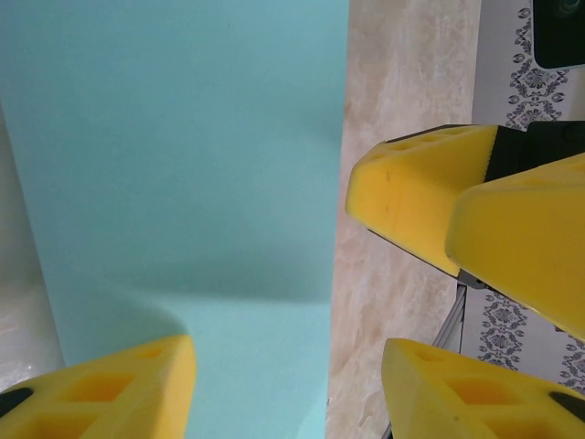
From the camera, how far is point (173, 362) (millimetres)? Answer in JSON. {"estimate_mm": 78}
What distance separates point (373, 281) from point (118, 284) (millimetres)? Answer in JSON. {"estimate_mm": 252}
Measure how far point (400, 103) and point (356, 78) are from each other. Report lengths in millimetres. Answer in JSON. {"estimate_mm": 85}
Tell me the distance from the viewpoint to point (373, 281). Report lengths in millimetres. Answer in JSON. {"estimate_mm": 312}
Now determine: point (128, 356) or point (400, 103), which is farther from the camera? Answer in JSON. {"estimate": "point (400, 103)"}
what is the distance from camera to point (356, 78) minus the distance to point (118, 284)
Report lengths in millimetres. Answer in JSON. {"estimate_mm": 144}
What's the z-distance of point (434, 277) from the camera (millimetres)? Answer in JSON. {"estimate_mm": 485}
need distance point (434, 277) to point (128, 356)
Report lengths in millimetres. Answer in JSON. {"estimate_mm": 472}
